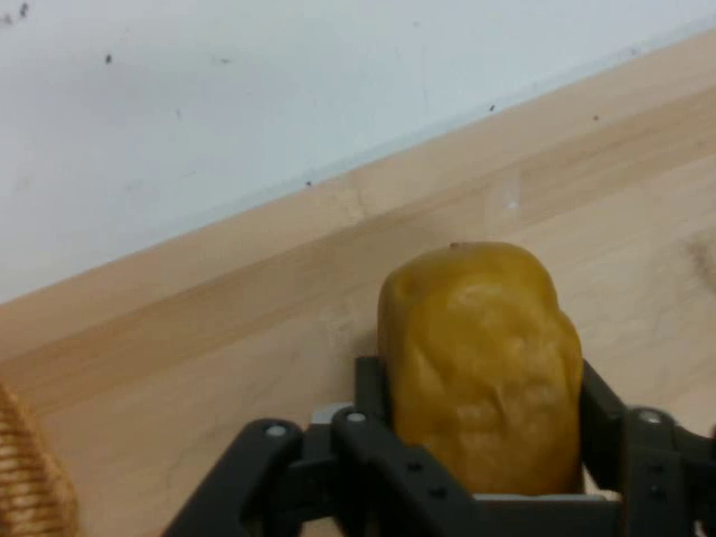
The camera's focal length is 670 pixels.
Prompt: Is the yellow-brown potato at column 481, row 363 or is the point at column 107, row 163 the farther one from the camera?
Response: point at column 107, row 163

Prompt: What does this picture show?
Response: A black robot gripper is around a lumpy yellow-brown object above a pale wooden surface, with a white area at the top and part of a woven item at the lower left.

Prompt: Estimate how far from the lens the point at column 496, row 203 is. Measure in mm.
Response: 251

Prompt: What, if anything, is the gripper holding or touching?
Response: It is holding a lumpy, yellow-brown object that looks like a potato or a piece of toy food.

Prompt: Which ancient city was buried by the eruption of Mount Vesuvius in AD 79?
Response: Pompeii

